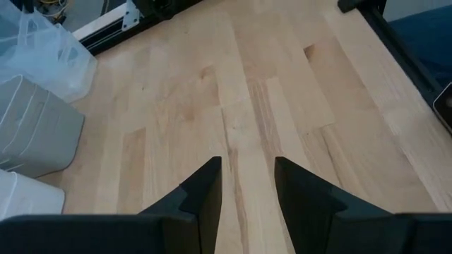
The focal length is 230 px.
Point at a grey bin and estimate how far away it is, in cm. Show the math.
Position in the image: (41, 123)
Endpoints: (42, 88), (42, 174)
Span in pixels = 174 - 88 = 86 px
Actual span ~ 15.8 cm
Depth = focal length * actual span / span in pixels = 230 * 15.8 / 86 = 42.3 cm
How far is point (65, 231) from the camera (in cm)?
3.6
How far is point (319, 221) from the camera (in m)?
0.065
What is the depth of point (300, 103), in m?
0.303
